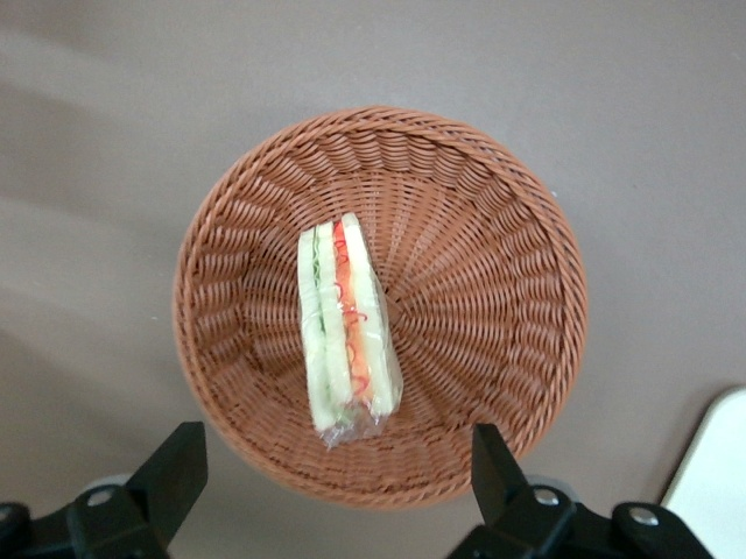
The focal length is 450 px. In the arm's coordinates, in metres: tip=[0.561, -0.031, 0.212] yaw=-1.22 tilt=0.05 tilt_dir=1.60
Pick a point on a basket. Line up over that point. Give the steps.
Basket: at (474, 256)
Going straight down, the gripper lands at: (362, 347)
Error right in the image ~ 0.080 m
Error up in the image ~ 0.045 m
Image right, in the arm's axes = (cos(yaw), sin(yaw)) = (cos(-1.22), sin(-1.22)) = (0.344, -0.939)
Image up, in the arm's axes = (-sin(yaw), cos(yaw)) = (0.939, 0.344)
Move = error right * image right + error up * image up = 0.080 * (0.344, -0.939) + 0.045 * (0.939, 0.344) = (0.070, -0.060) m
Target = tip + move = (0.561, -0.031) + (0.070, -0.060) = (0.631, -0.091) m
Distance to move = sqrt(0.070**2 + (-0.060)**2) = 0.092 m
Lined up before moving (within 0.02 m)? 0.092 >= 0.02, so no
